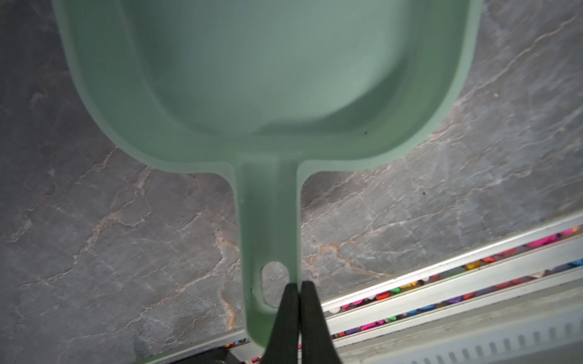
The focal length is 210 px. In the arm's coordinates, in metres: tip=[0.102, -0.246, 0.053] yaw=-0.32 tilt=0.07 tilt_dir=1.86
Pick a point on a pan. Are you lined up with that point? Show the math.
Pan: pixel (284, 79)
Going straight down, the gripper lands at: (295, 231)
Error right in the image ≈ -0.006 m
Error up in the image ≈ 0.087 m
Image right, in the arm's axes = (cos(yaw), sin(yaw)) = (cos(-0.32), sin(-0.32)) = (0.949, -0.315)
Image up, in the arm's axes = (-sin(yaw), cos(yaw)) = (0.315, 0.949)
Move = error right · image right + error up · image up = -0.006 · (0.949, -0.315) + 0.087 · (0.315, 0.949) = (0.022, 0.084) m
Goal = tip + move = (0.102, -0.246) + (0.022, 0.084) = (0.124, -0.162) m
Length of the move = √(0.022² + 0.084²) = 0.087 m
Lined up (within 0.02 m)? 0.087 ≥ 0.02, so no
